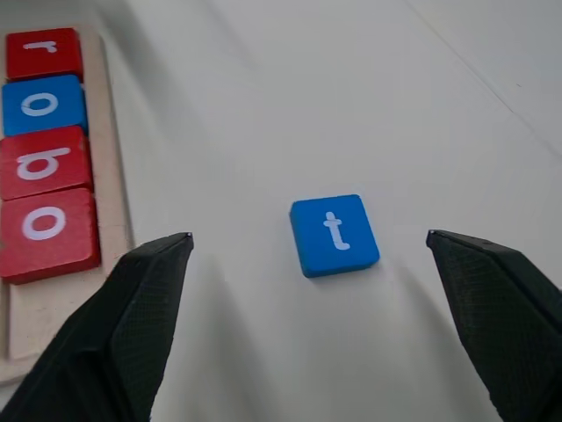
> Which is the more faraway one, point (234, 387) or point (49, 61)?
point (49, 61)
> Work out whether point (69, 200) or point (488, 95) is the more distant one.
point (488, 95)
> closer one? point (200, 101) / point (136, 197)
point (136, 197)
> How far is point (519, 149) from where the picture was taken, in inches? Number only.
7.4
